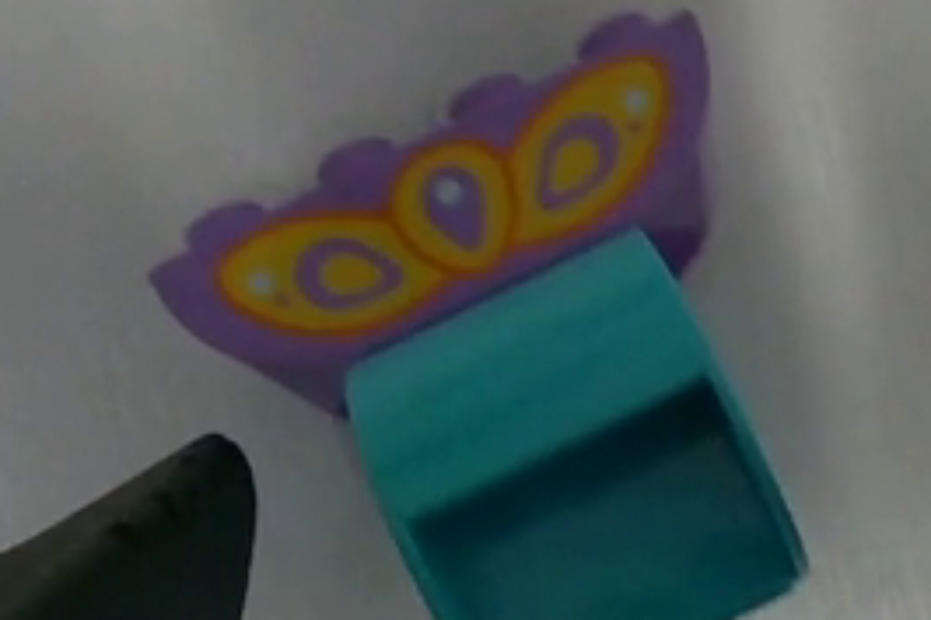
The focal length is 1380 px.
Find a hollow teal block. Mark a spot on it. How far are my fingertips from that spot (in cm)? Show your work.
Where the fingertips would meet: at (625, 485), depth: about 14.9 cm
Hollow teal block: at (561, 450), depth: about 12.9 cm
Ahead = object depth - fingertip depth = 12.9 - 14.9 = -2.0 cm
Right of the fingertips: about -0.6 cm
Down from the fingertips: about -0.6 cm
Straight-line distance = sqrt(ahead^2 + right^2 + down^2) = sqrt((-2.0)^2 + (-0.6)^2 + (-0.6)^2) = 2.2 cm
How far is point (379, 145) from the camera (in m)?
0.16
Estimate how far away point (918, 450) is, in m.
0.18
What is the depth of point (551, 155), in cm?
14.3
